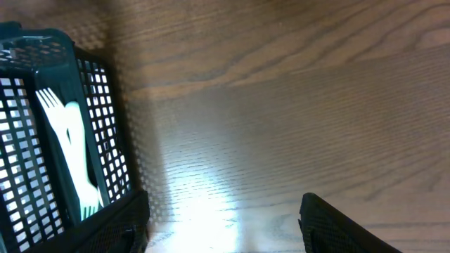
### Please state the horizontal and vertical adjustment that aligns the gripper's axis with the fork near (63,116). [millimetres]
Aligning the claw with the fork near (63,116) in the end effector's frame takes 205 mm to the left and 38 mm down.

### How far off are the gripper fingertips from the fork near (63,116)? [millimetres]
Around 284 mm to the fork near (63,116).

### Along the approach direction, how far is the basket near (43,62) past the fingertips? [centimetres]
About 19.8 cm along the axis.

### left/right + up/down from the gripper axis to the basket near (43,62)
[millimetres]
The gripper should go 212 mm to the left and 29 mm up.

